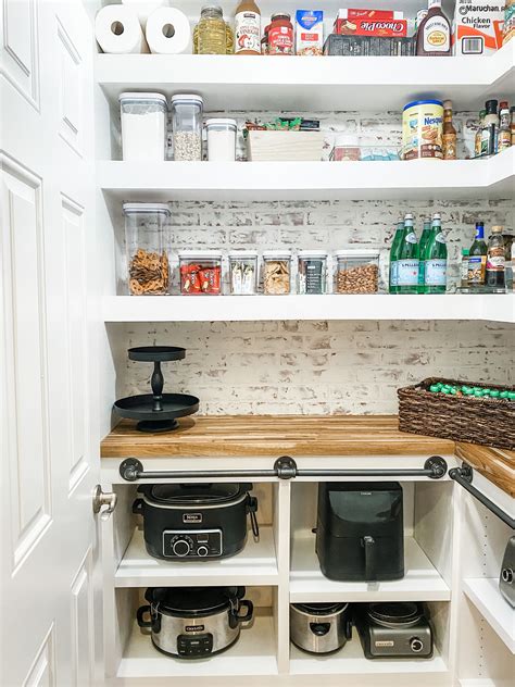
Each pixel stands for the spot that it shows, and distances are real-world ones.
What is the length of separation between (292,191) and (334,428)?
881 mm

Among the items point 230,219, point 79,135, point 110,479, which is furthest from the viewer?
point 230,219

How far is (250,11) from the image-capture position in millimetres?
1944

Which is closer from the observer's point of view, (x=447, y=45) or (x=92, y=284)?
(x=92, y=284)

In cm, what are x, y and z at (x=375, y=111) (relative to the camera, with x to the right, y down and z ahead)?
(48, -94, 222)

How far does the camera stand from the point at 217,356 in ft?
7.37

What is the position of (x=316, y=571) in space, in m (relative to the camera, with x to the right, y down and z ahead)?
(0.21, 0.82, 1.97)

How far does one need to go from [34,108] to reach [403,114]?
1.46m

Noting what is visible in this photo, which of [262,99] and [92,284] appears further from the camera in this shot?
[262,99]

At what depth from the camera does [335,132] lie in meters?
2.22

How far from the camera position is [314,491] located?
226 centimetres

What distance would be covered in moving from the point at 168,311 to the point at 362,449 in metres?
0.82

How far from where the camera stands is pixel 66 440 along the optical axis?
1.22 metres

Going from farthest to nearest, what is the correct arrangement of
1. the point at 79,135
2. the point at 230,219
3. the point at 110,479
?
the point at 230,219
the point at 110,479
the point at 79,135

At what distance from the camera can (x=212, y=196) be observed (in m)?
2.09

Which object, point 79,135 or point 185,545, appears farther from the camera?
point 185,545

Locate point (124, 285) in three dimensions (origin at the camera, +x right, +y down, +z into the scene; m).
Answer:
(-0.51, -0.22, 2.10)

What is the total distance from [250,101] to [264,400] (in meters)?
1.18

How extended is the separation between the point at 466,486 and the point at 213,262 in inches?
44.9

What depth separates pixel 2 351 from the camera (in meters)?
0.86

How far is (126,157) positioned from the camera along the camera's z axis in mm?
1945

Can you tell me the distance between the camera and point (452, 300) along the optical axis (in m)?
1.96

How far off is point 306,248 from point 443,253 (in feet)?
1.74
